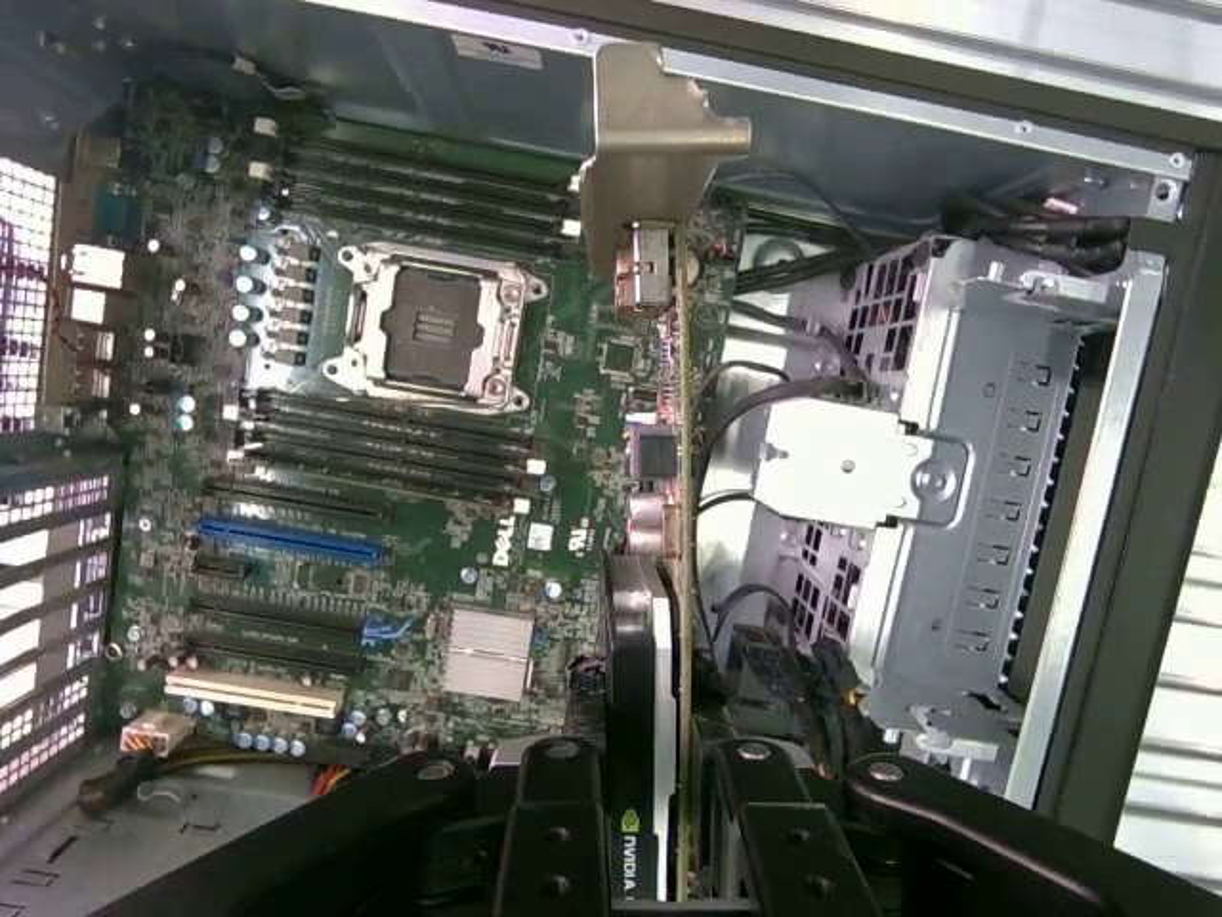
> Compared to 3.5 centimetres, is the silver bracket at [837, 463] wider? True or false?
true
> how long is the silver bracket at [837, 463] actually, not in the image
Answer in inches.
about 3 inches
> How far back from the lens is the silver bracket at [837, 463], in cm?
about 30 centimetres
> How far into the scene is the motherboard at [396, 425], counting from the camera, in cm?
about 37 centimetres
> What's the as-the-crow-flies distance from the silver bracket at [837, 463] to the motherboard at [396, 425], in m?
about 0.21 metres
